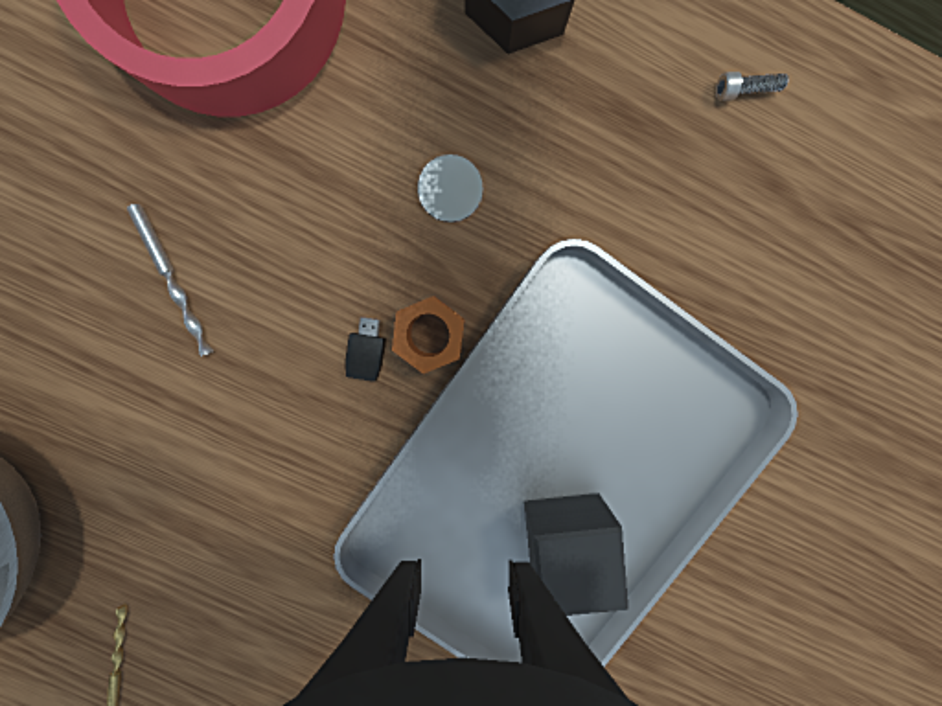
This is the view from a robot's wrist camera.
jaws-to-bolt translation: right by 10.4 centimetres, up by 14.8 centimetres, forward by 6.9 centimetres
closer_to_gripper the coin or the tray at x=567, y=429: the tray
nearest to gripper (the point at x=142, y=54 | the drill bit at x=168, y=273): the drill bit at x=168, y=273
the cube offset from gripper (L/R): right by 3.9 centimetres
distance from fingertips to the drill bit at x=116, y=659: 18.9 centimetres
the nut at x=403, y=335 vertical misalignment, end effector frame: up by 5.6 centimetres
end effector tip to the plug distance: 9.5 centimetres
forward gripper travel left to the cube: 4.2 centimetres
